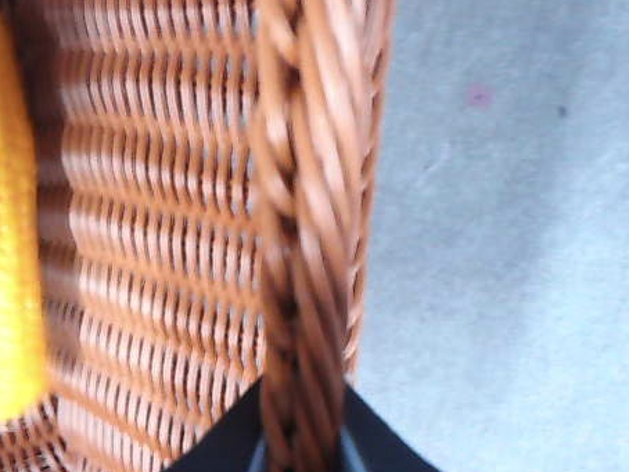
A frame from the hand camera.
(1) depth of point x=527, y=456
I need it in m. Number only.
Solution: 0.304
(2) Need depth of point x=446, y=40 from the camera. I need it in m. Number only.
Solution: 0.293
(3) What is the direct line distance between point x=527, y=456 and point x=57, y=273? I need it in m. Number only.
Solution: 0.232
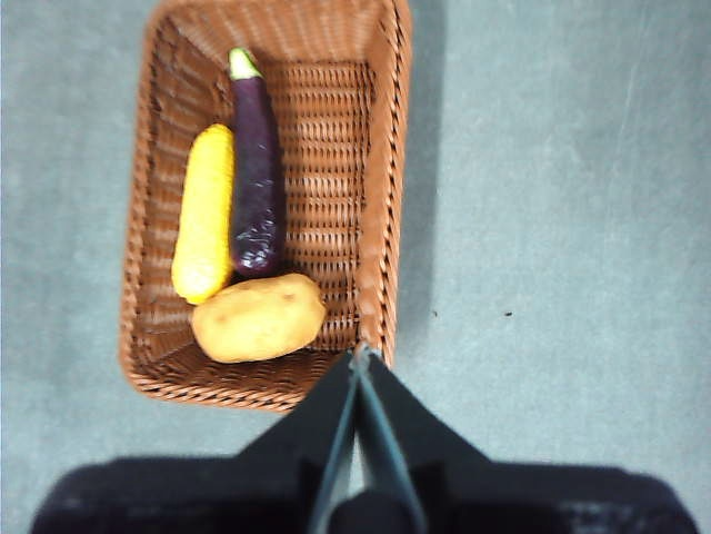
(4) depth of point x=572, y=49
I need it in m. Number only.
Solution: 0.368
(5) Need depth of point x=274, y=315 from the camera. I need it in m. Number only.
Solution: 0.324
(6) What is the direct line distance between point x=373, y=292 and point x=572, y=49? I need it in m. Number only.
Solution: 0.232
